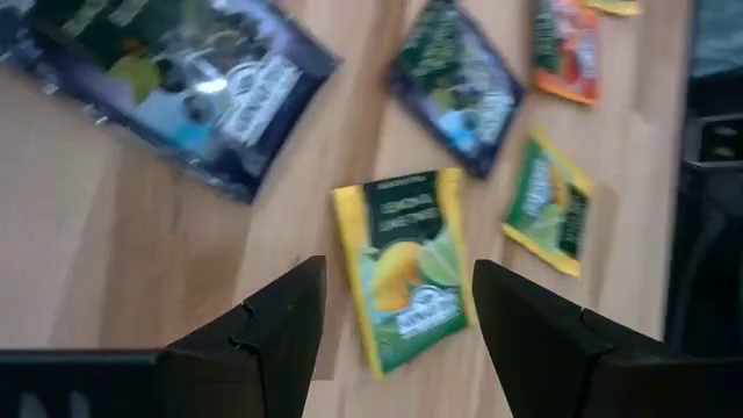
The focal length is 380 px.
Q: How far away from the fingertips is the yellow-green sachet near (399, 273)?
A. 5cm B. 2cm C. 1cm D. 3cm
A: A. 5cm
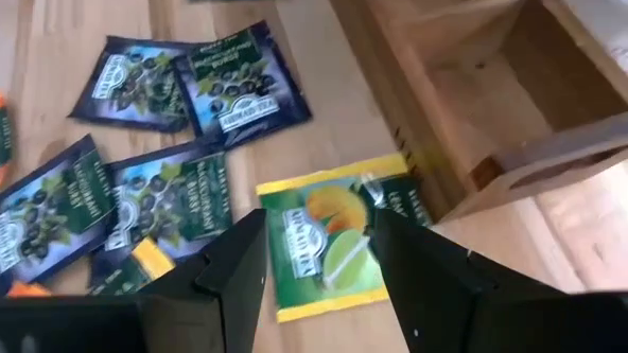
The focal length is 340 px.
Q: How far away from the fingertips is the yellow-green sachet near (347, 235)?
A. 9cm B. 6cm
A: B. 6cm
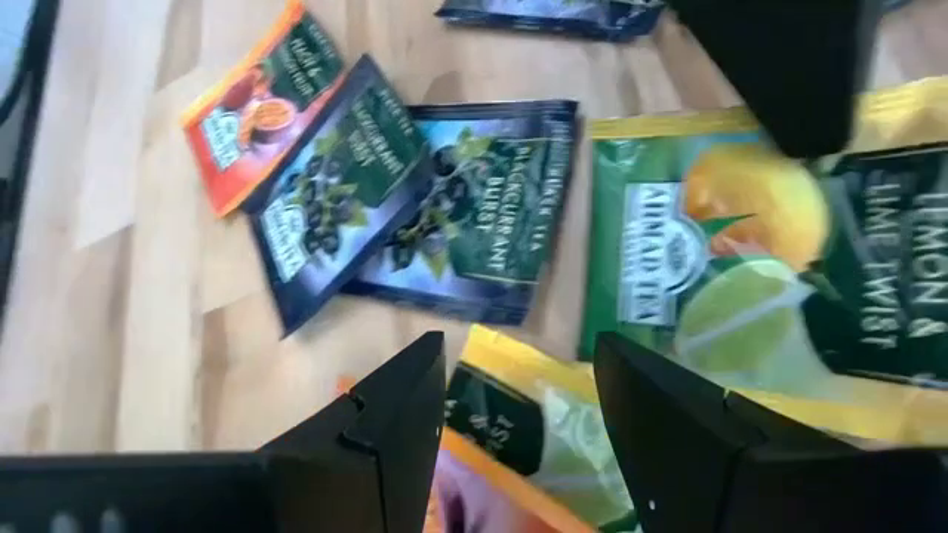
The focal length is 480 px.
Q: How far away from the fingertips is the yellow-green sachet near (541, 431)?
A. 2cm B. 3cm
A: A. 2cm
